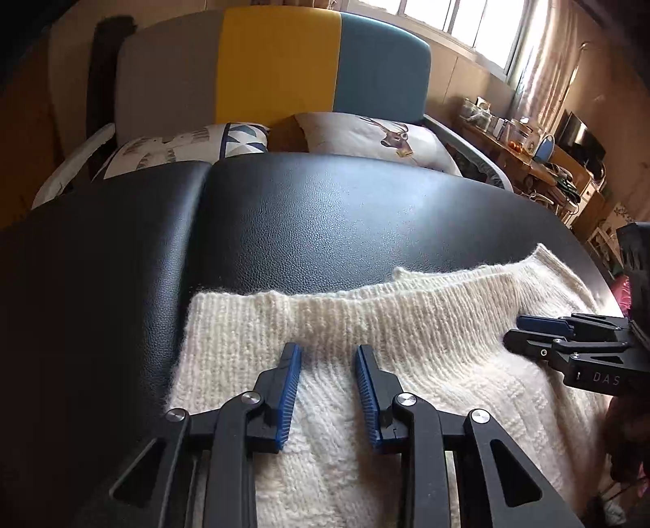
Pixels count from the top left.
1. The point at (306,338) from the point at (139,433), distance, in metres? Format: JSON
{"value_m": 0.118}
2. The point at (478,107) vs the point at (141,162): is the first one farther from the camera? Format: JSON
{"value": true}
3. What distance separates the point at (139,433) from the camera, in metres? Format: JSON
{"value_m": 0.094}
